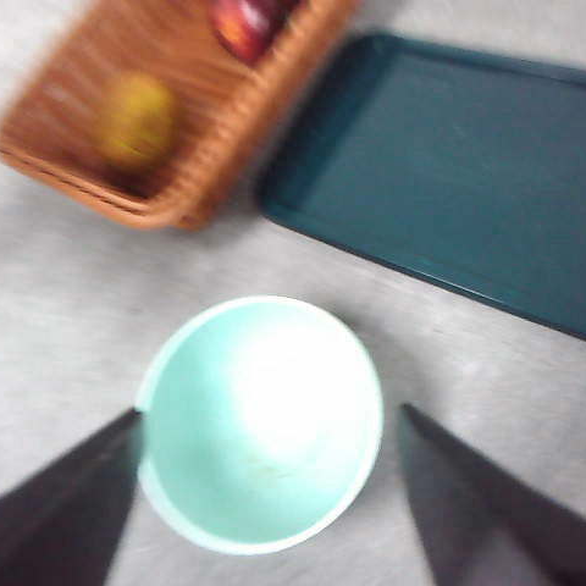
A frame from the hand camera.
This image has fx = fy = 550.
How far left or right of the fingertips is the yellowish-tan fruit?
Answer: Left 8.6 centimeters.
In this wrist-cam shot, is the tray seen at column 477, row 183 right of the fingers? (yes/no)
Answer: Yes.
How far is the basket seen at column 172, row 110 from the end effector fingertips?
Answer: Approximately 30.8 centimeters.
The distance from the gripper fingertips to the empty bowl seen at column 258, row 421 is what?
Answer: Approximately 19.5 centimeters.
What's the distance to the yellowish-tan fruit from the camera position?
Answer: Approximately 36.8 centimeters.
How far in the gripper's pointing direction does the tray lie beyond the fingertips?
Answer: Approximately 22.4 centimeters.
